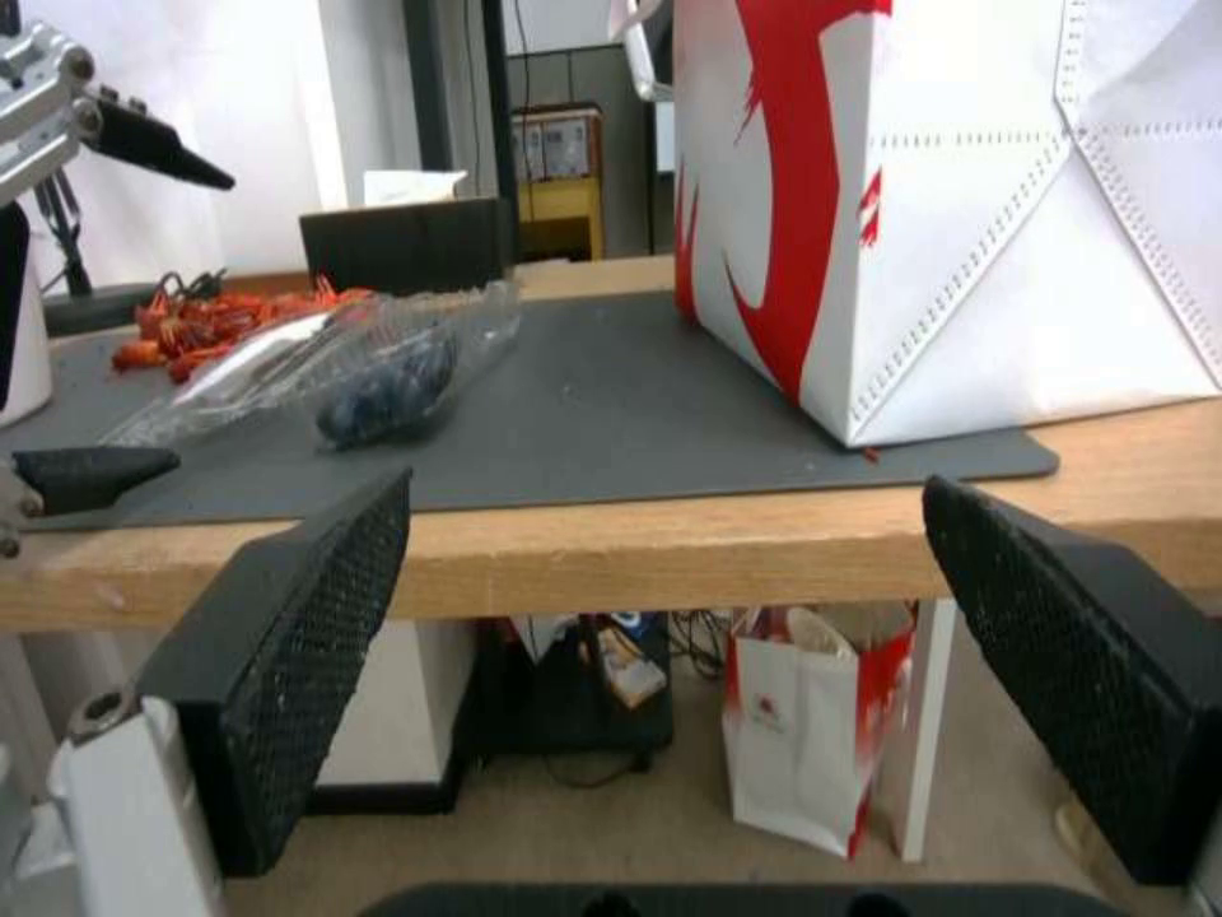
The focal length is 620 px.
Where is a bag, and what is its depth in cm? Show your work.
Pixel: (816, 692)
Edges: (723, 716), (887, 731)
Size in the image = sqrt((887 - 723)^2 + (731 - 716)^2) = 165 px
True size ≈ 26.4 cm
Depth = focal length * true size / size in the image = 620 * 26.4 / 165 = 99.2 cm
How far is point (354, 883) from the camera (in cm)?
106.6
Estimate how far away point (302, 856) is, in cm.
111.3
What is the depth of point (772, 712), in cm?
102.6
